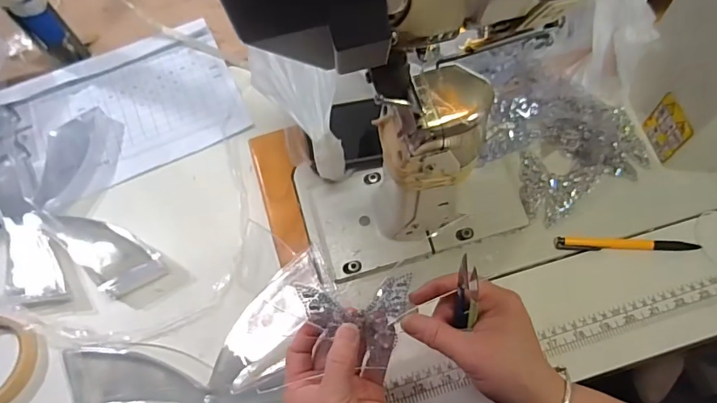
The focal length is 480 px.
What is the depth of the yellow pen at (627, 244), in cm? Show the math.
Opposite edges: (554, 243), (701, 246)
Actual span across the line of sight ≈ 14.4 cm
Span in the image = √((701 - 554)² + (246 - 243)²) = 147 px
Distance from the camera = focal length · actual span / span in the image = 480 · 14.4 / 147 = 47.0 cm
